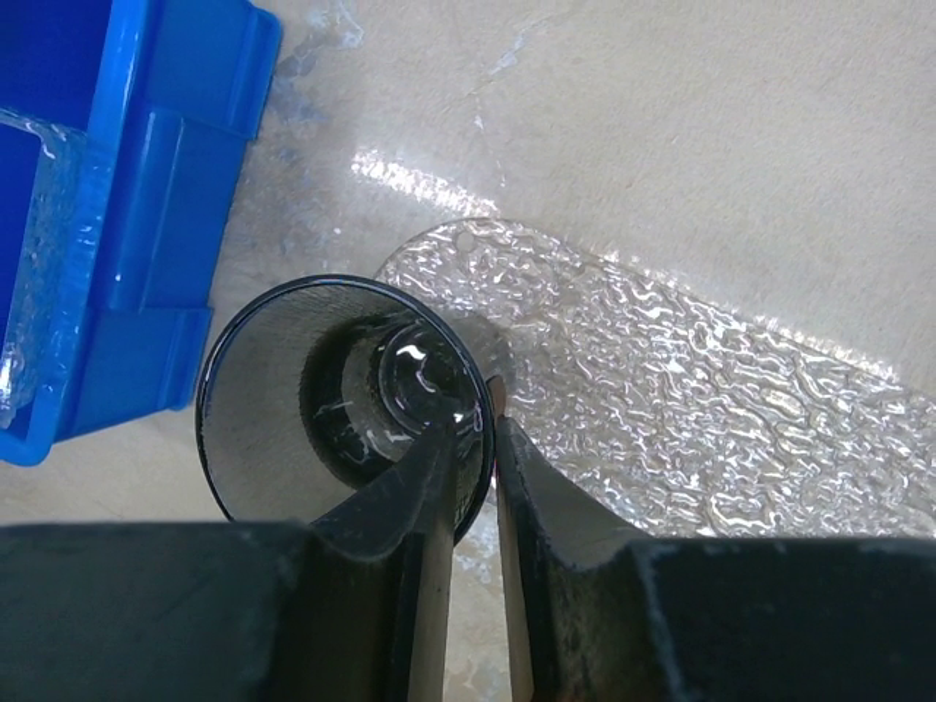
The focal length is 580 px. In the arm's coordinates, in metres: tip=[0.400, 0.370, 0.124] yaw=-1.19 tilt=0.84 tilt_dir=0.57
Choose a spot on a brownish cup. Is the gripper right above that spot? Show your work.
Brownish cup: pixel (278, 424)
Where the gripper would land: (524, 389)
Gap right in the image ≈ -0.066 m
Gap up in the image ≈ -0.005 m
Image right, in the arm's axes = (cos(yaw), sin(yaw)) = (cos(-1.19), sin(-1.19)) = (0.372, -0.928)
Image up, in the arm's axes = (-sin(yaw), cos(yaw)) = (0.928, 0.372)
Move = gap right · image right + gap up · image up = -0.066 · (0.372, -0.928) + (-0.005) · (0.928, 0.372) = (-0.029, 0.059) m
New position = tip + move = (0.400, 0.370) + (-0.029, 0.059) = (0.371, 0.429) m
Distance to move = √((-0.029)² + 0.059²) = 0.066 m
Lined up (within 0.02 m)? 0.066 ≥ 0.02, so no
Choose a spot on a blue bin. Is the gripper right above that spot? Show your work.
Blue bin: pixel (161, 190)
Where the gripper would land: (524, 389)
Gap right in the image ≈ -0.127 m
Gap up in the image ≈ 0.077 m
Image right, in the arm's axes = (cos(yaw), sin(yaw)) = (cos(-1.19), sin(-1.19)) = (0.372, -0.928)
Image up, in the arm's axes = (-sin(yaw), cos(yaw)) = (0.928, 0.372)
Move = gap right · image right + gap up · image up = -0.127 · (0.372, -0.928) + 0.077 · (0.928, 0.372) = (0.024, 0.146) m
New position = tip + move = (0.400, 0.370) + (0.024, 0.146) = (0.424, 0.516) m
Distance to move = √(0.024² + 0.146²) = 0.148 m
Lined up (within 0.02 m)? 0.148 ≥ 0.02, so no
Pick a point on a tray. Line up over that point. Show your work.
Tray: pixel (688, 395)
Where the gripper would land: (524, 389)
Gap right in the image ≈ 0.068 m
Gap up in the image ≈ -0.002 m
Image right, in the arm's axes = (cos(yaw), sin(yaw)) = (cos(-1.19), sin(-1.19)) = (0.372, -0.928)
Image up, in the arm's axes = (-sin(yaw), cos(yaw)) = (0.928, 0.372)
Move = gap right · image right + gap up · image up = 0.068 · (0.372, -0.928) + (-0.002) · (0.928, 0.372) = (0.023, -0.064) m
New position = tip + move = (0.400, 0.370) + (0.023, -0.064) = (0.423, 0.306) m
Distance to move = √(0.023² + (-0.064)²) = 0.068 m
Lined up already (within 0.02 m)? 0.068 ≥ 0.02, so no
